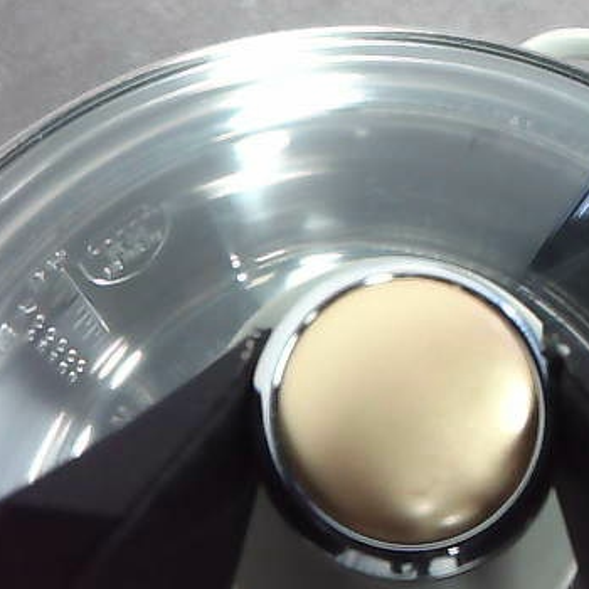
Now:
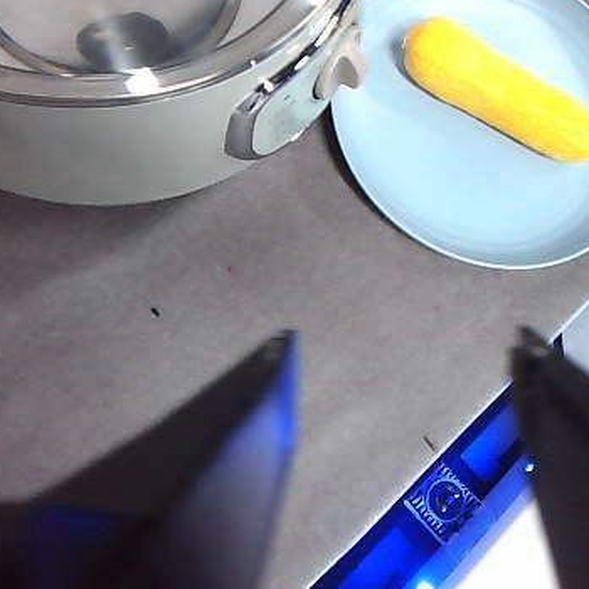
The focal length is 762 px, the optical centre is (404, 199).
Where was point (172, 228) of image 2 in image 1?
out of view
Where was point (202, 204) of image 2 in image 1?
out of view
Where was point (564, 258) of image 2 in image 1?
out of view
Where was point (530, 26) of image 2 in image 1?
out of view
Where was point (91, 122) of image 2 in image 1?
out of view
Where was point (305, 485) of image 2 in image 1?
out of view
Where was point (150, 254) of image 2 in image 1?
out of view
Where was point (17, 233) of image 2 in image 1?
out of view
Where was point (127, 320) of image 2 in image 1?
out of view
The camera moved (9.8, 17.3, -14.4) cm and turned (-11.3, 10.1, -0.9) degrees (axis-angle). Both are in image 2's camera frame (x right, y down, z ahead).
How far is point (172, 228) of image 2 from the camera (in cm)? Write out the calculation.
Match in image 1: out of view, so can't triangulate
Depth ≈ 40.7 cm
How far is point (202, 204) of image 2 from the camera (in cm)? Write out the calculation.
Match in image 1: out of view, so can't triangulate
Depth ≈ 41.4 cm
